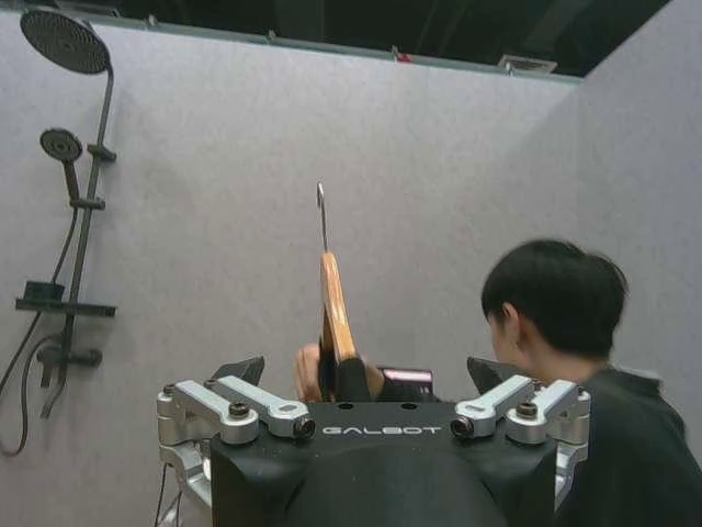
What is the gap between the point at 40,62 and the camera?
160.8cm

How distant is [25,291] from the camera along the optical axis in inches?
54.48

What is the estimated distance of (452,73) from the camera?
1.724m

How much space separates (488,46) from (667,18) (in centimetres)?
327.1

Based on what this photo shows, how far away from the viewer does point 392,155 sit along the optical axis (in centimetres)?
168.3

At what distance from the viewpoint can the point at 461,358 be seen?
1600 mm

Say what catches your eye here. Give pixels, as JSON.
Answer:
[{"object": "hanger", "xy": [332, 320]}]

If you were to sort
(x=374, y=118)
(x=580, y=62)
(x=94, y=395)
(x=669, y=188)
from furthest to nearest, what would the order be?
(x=580, y=62) → (x=374, y=118) → (x=94, y=395) → (x=669, y=188)

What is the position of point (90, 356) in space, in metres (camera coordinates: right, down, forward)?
(-0.875, 0.310, 1.461)

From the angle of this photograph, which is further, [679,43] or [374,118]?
[374,118]

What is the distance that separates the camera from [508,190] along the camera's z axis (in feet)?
5.597

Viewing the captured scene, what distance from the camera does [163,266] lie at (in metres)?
1.555

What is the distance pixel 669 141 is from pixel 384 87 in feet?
3.250

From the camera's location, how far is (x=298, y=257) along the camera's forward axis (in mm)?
1601

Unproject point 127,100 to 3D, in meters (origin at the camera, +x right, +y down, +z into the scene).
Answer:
(-0.829, -0.630, 1.622)

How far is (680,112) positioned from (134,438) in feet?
6.662

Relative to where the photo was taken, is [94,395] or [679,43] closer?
[679,43]
